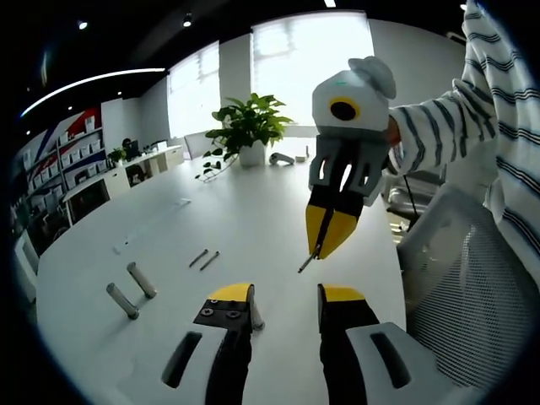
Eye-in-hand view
farther one between the spot at column 281, row 301 and the spot at column 251, row 205 ... the spot at column 251, row 205
depth at the spot at column 248, row 66 ... 2038 millimeters
the spot at column 134, row 156 z-depth ... 2452 millimeters
the spot at column 258, row 208 camera range ... 461 millimeters
